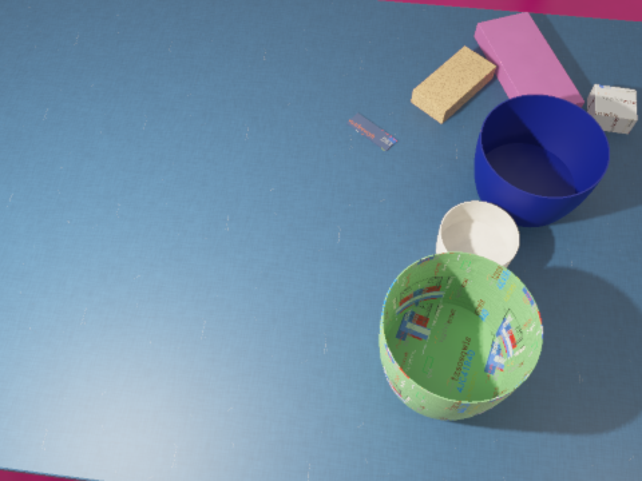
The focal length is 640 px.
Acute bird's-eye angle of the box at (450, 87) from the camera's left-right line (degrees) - 46 deg
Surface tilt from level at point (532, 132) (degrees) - 78 deg
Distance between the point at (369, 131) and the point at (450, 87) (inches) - 6.5 inches
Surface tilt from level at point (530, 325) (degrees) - 89 deg
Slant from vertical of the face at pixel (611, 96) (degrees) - 90 deg
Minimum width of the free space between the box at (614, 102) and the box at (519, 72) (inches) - 0.6 inches
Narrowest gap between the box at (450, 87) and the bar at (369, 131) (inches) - 3.3 inches
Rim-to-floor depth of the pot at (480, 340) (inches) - 5.9 inches
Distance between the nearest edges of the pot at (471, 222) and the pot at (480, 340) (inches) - 1.1 inches
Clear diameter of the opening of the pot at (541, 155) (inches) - 7.6 inches
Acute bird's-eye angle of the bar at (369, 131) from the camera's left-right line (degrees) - 42 deg
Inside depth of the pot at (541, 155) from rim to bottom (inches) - 4.3 inches
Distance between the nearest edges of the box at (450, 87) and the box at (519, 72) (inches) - 0.4 inches
